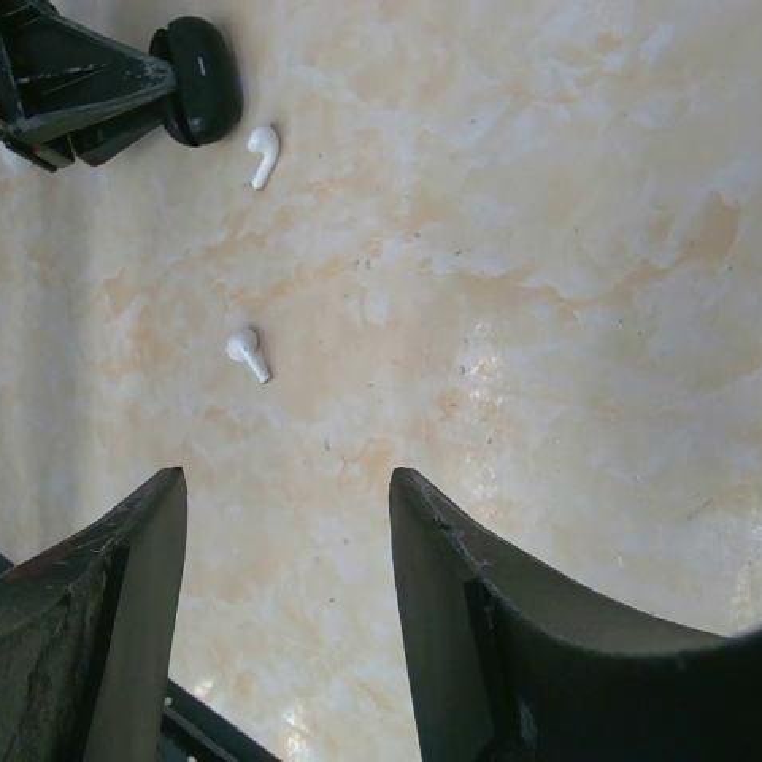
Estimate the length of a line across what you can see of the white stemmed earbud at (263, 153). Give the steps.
True size ≈ 2.5 cm
Edges: (260, 126), (267, 178)
Size in pixels = √((267 − 260)² + (178 − 126)²) = 52 px
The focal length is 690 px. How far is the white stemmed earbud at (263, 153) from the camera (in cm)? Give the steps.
Distance = focal length × true size / size in pixels = 690 × 2.5 / 52 = 33.2 cm
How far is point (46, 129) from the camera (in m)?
0.354
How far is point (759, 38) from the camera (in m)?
0.203
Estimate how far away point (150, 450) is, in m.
0.442
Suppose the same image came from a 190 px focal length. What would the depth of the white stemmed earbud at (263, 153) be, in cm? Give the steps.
Distance = focal length × true size / size in pixels = 190 × 2.5 / 52 = 9.1 cm
